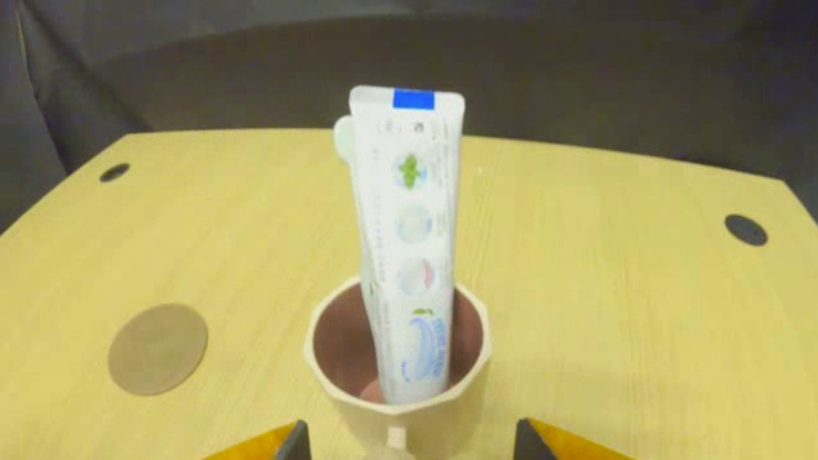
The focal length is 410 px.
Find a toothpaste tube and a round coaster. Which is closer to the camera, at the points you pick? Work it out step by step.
Toothpaste tube: at (408, 119), depth: about 15.9 cm
Round coaster: at (156, 349), depth: about 27.3 cm
Depths: 15.9 < 27.3
Closer to the camera: toothpaste tube
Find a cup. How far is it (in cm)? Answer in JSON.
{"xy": [414, 433], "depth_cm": 15.6}
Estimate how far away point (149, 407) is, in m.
0.232
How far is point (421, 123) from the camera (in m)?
0.160
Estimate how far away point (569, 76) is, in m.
0.402
